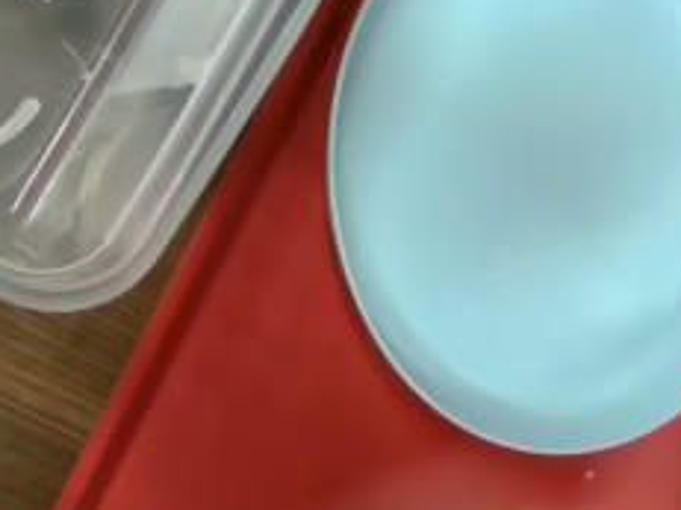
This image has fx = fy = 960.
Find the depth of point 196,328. I'd estimate 27.4 cm.
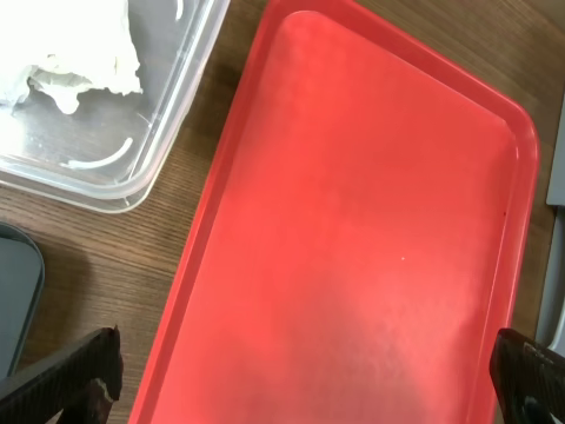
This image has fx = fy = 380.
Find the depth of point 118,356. I'd estimate 9.9 cm.
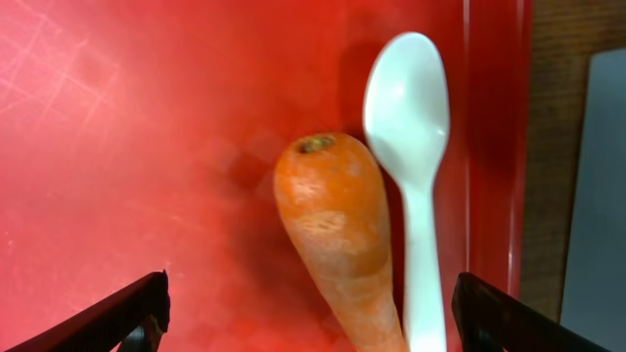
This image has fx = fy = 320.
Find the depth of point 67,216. I'd estimate 11.8 cm.
